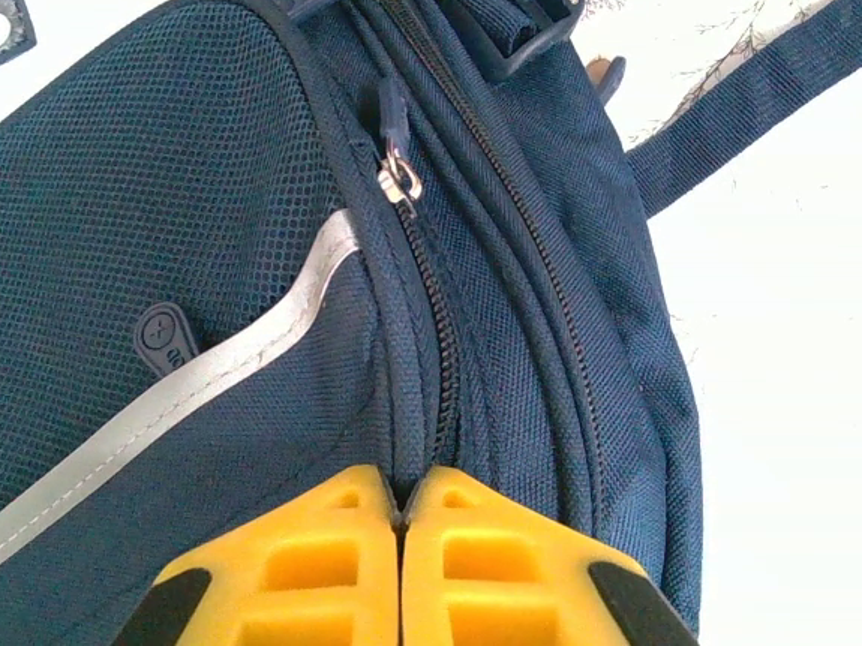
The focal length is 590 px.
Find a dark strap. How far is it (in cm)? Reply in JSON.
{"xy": [742, 107], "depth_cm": 20.3}
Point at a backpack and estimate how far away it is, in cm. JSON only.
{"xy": [203, 227], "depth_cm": 13.4}
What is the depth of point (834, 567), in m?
0.18
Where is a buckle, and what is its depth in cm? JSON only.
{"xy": [510, 2], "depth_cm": 16.2}
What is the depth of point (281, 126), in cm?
12.8
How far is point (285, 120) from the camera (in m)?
0.13
